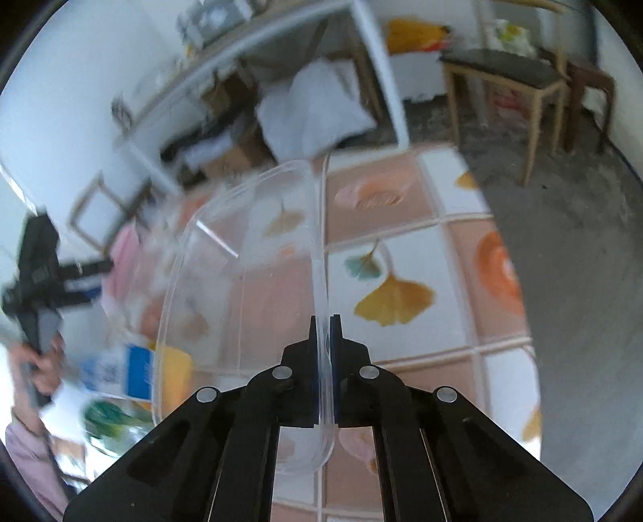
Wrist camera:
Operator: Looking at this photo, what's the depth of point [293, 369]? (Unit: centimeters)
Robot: Around 8.5 centimeters
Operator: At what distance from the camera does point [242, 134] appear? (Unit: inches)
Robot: Around 39.6 inches
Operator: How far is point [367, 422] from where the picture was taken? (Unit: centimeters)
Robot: Around 6.9 centimeters
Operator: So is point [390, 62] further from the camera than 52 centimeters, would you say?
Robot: Yes
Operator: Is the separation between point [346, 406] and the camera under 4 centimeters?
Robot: No
